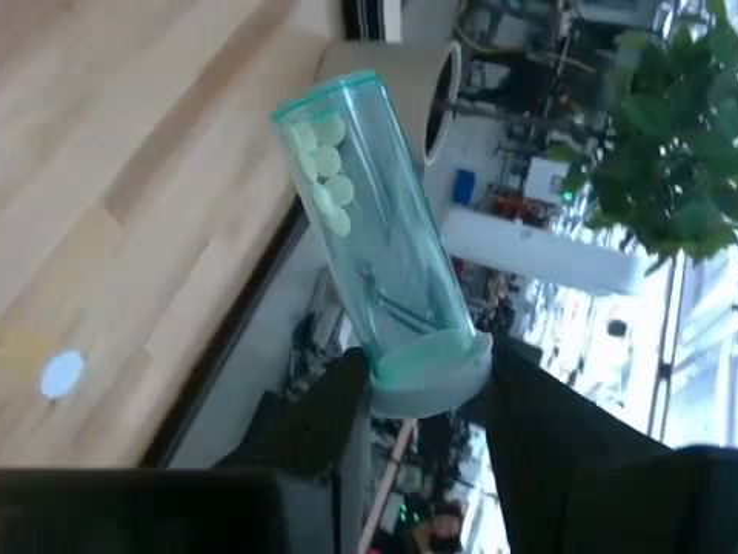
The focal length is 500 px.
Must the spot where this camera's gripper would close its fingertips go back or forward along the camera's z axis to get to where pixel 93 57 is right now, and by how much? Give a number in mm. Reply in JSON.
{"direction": "forward", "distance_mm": 193}

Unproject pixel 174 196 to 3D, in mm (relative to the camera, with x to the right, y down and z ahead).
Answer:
(-166, -69, 422)

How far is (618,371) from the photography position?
10.021 ft

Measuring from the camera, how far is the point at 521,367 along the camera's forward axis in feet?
0.30

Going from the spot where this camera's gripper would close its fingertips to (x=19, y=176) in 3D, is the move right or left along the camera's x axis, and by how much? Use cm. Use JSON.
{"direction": "left", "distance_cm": 21.1}

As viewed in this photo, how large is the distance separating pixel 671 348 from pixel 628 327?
0.26m

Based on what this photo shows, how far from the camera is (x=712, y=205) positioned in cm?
38.6

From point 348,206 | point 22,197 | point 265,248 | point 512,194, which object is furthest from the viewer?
point 512,194

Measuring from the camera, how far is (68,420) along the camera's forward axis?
1.265 ft

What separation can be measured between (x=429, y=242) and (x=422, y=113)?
16.59 inches

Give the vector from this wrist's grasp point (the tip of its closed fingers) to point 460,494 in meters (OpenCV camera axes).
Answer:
(0.470, 1.120, 2.505)

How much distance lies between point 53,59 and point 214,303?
0.31 m

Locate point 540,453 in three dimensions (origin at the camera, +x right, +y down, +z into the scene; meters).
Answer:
(0.024, 0.024, 0.070)

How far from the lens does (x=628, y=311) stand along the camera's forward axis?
10.155ft

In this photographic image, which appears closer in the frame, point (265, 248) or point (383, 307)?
point (383, 307)

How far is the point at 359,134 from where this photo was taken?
3.84 inches

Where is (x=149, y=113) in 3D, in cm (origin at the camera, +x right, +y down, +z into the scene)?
(-16.2, -12.1, 36.4)

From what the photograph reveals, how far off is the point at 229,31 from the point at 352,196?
0.39 metres

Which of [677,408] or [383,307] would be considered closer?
[383,307]

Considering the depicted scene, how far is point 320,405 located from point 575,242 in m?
2.97

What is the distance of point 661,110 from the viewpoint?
0.41 meters

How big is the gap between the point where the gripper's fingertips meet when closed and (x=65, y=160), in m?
0.30

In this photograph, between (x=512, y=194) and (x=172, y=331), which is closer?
(x=172, y=331)

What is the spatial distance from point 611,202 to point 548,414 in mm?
441

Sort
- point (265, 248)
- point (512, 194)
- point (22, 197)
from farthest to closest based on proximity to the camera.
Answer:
point (512, 194), point (265, 248), point (22, 197)

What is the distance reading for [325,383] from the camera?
86 mm

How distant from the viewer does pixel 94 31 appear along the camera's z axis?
0.30 metres
